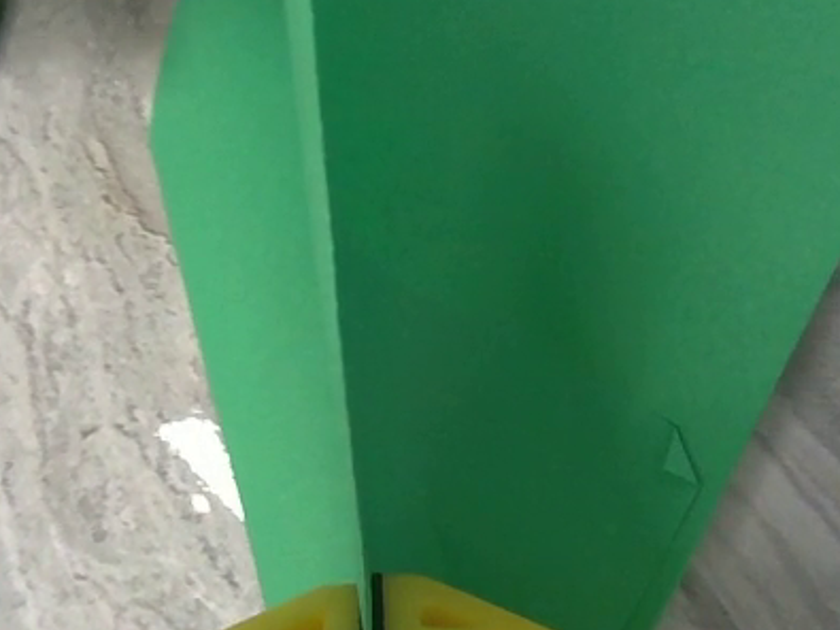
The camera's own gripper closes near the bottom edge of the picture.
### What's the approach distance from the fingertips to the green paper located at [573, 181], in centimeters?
2.6 cm forward.

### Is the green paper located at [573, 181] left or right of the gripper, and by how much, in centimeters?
From here, 2.4 cm right.

